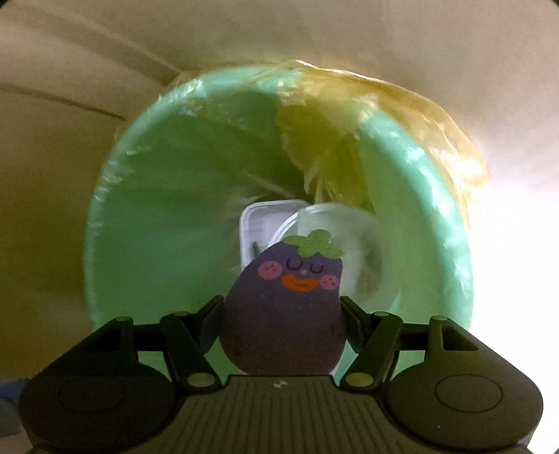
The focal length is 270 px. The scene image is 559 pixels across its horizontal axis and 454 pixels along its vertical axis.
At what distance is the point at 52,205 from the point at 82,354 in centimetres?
20.1

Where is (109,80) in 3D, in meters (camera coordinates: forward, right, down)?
(0.173, -0.148, -0.129)

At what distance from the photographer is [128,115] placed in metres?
0.210

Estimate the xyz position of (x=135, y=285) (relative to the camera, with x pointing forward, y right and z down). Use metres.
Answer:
(0.257, -0.157, 0.062)

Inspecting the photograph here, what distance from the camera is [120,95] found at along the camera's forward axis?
0.632ft

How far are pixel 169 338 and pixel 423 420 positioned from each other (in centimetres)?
7.5

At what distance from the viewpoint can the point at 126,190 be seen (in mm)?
214

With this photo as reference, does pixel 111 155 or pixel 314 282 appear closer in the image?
pixel 314 282

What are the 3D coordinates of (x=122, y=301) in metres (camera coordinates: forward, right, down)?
(0.243, -0.168, 0.078)

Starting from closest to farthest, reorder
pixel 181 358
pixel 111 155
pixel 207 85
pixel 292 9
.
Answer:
pixel 181 358 → pixel 292 9 → pixel 207 85 → pixel 111 155

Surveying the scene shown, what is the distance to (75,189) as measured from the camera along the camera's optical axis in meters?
0.195

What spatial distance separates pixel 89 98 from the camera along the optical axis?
168 millimetres

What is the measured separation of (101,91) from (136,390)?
23.7 cm

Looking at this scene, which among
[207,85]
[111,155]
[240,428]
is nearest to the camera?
[240,428]

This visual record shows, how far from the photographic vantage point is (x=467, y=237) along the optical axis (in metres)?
0.112

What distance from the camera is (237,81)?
143mm

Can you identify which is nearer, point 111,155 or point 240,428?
point 240,428

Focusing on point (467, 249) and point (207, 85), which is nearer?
point (467, 249)

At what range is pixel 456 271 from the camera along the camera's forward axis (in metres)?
0.112

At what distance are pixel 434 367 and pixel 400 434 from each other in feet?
0.083

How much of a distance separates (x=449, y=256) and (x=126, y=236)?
26.8 centimetres

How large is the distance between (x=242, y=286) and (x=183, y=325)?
41 mm

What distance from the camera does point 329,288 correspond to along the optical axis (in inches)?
4.71
